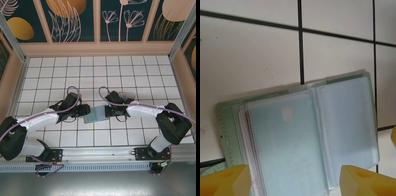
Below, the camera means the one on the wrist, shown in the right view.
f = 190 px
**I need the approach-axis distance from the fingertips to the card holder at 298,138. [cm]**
5.8 cm or so.

